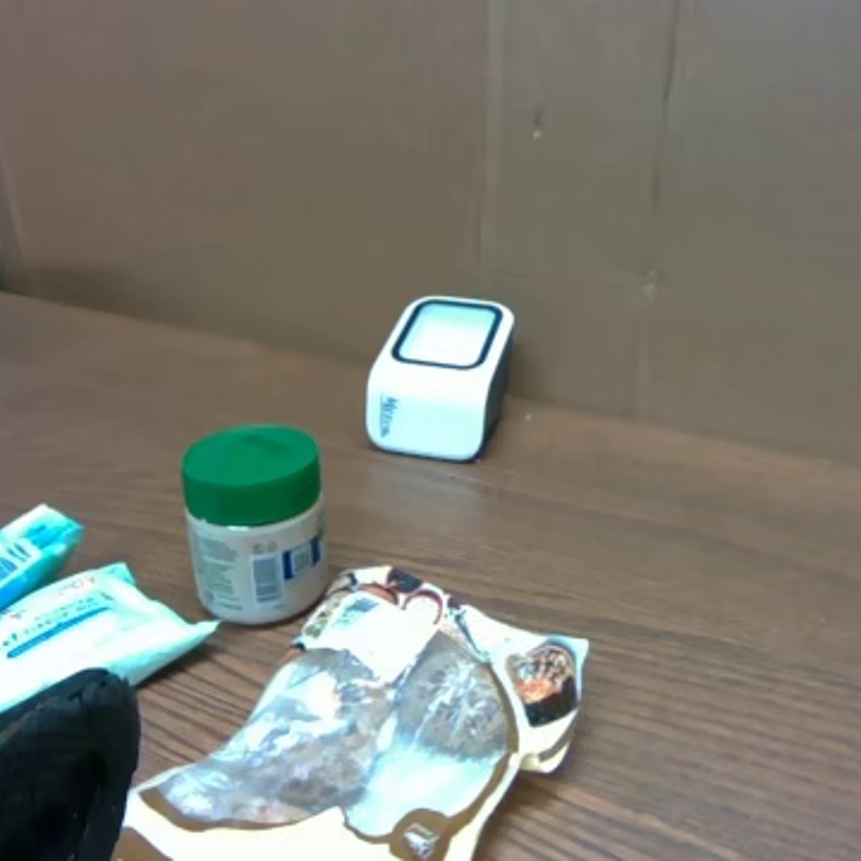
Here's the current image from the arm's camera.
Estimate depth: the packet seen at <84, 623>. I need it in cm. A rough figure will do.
35
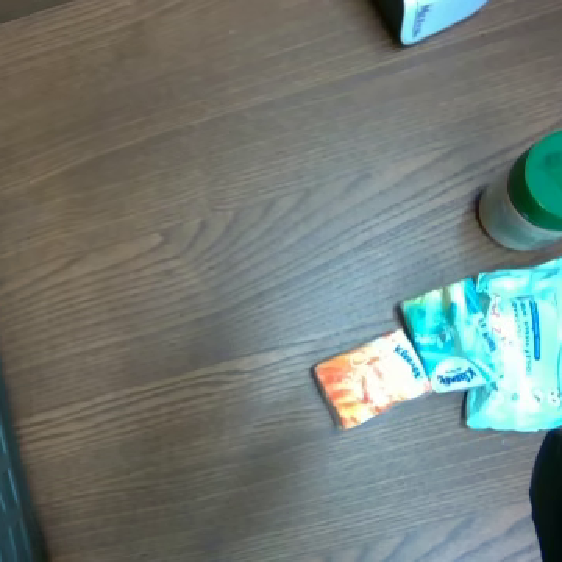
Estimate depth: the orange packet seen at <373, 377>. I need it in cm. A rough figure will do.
37
